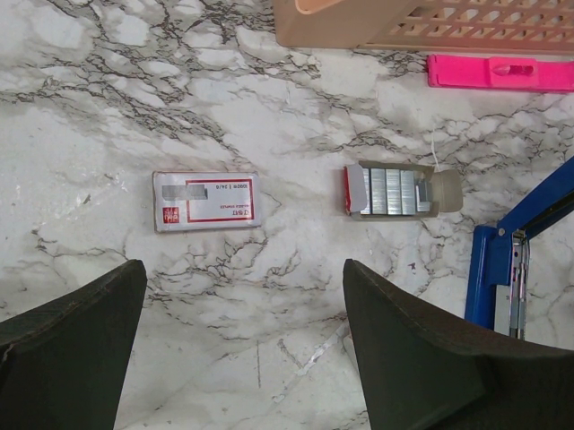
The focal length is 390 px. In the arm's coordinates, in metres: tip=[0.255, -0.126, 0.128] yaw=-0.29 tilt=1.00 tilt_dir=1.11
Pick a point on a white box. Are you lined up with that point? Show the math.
White box: at (204, 201)
Where the gripper would land if lowered straight down: (204, 266)
Offset right in the image ≈ -0.003 m
Offset up in the image ≈ 0.042 m
Image right, in the arm's axes = (cos(yaw), sin(yaw)) = (cos(-0.29), sin(-0.29)) = (0.958, -0.286)
Image up, in the arm's axes = (-sin(yaw), cos(yaw)) = (0.286, 0.958)
Move = offset right × image right + offset up × image up = -0.003 × (0.958, -0.286) + 0.042 × (0.286, 0.958) = (0.009, 0.041) m
Target = tip + move = (0.255, -0.126) + (0.009, 0.041) = (0.264, -0.085) m
Length of the move = √(0.009² + 0.041²) = 0.042 m
Lined up (within 0.02 m)? 0.042 ≥ 0.02, so no
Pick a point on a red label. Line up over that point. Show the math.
Red label: at (169, 210)
Where the gripper would land if lowered straight down: (204, 266)
Offset right in the image ≈ -0.025 m
Offset up in the image ≈ 0.034 m
Image right, in the arm's axes = (cos(yaw), sin(yaw)) = (cos(-0.29), sin(-0.29)) = (0.958, -0.286)
Image up, in the arm's axes = (-sin(yaw), cos(yaw)) = (0.286, 0.958)
Move = offset right × image right + offset up × image up = -0.025 × (0.958, -0.286) + 0.034 × (0.286, 0.958) = (-0.014, 0.040) m
Target = tip + move = (0.255, -0.126) + (-0.014, 0.040) = (0.241, -0.086) m
Length of the move = √((-0.014)² + 0.040²) = 0.042 m
Lined up to begin with (within 0.02 m)? 0.042 ≥ 0.02, so no
